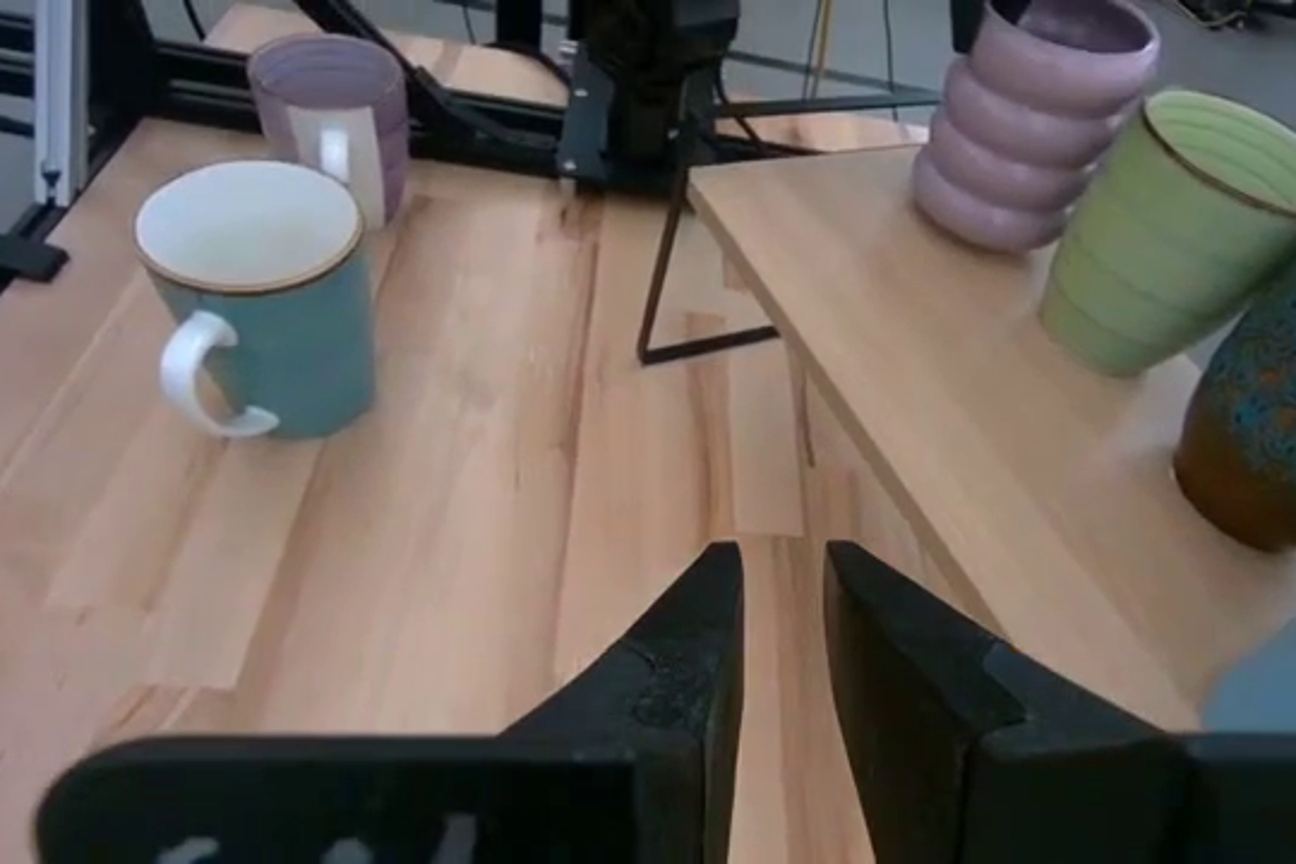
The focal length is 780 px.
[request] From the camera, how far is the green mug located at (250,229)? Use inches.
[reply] 13.9
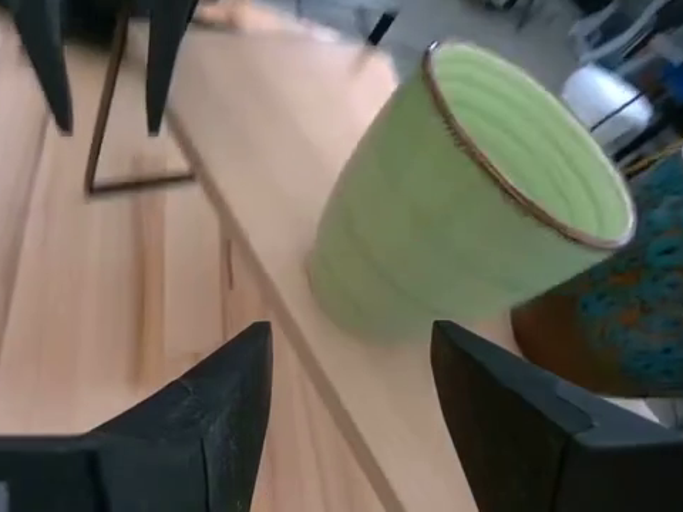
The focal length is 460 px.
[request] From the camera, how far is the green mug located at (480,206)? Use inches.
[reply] 5.2
